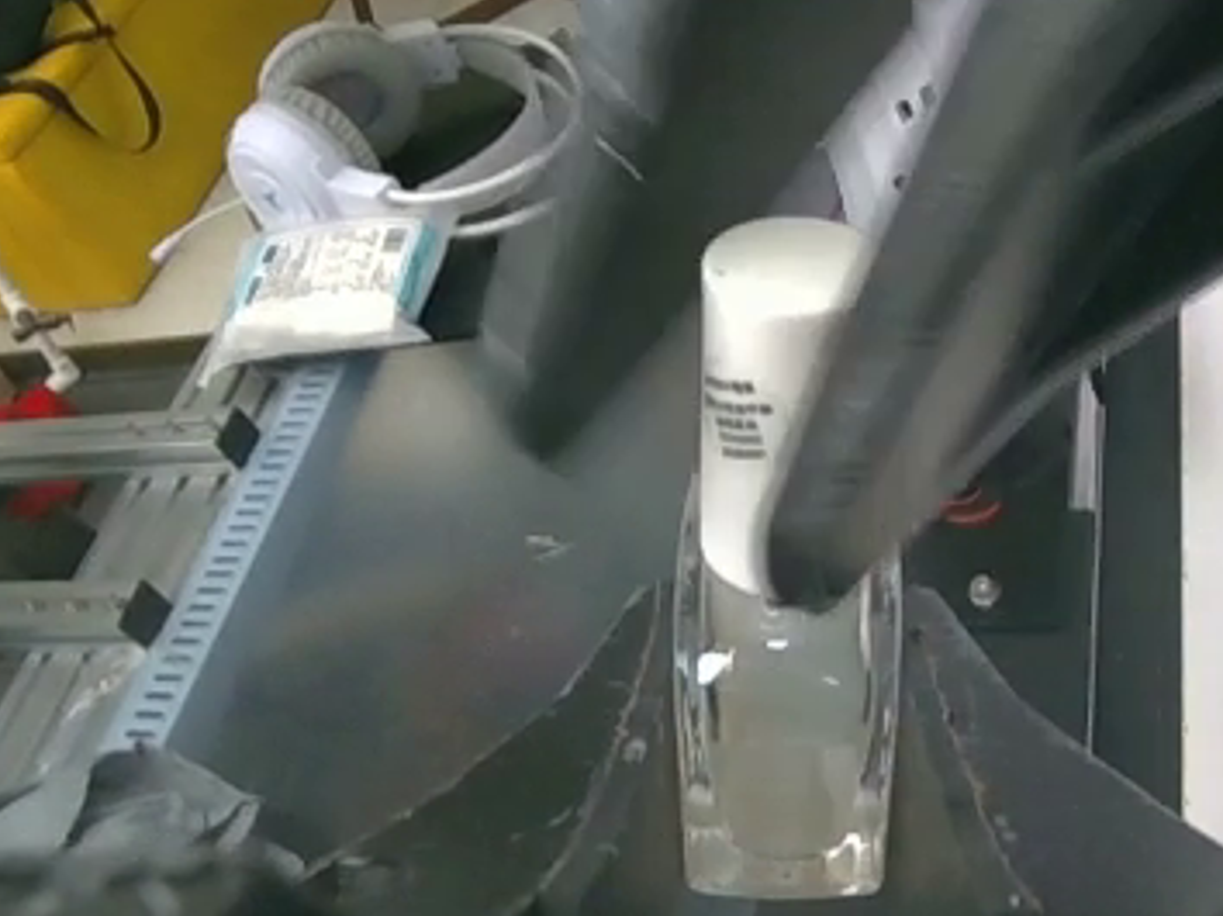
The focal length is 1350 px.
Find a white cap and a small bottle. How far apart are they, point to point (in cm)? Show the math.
White cap: at (782, 274), depth: about 10.6 cm
Small bottle: at (789, 689), depth: about 12.1 cm
Gap across the image: about 3.5 cm
Depth gap = 12.1 - 10.6 = 1.5 cm
Straight-line distance = sqrt(gap across the image^2 + depth gap^2) = sqrt(3.5^2 + 1.5^2) = 3.8 cm
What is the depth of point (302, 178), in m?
0.81
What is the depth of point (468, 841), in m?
0.08
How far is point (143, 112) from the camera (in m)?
2.36
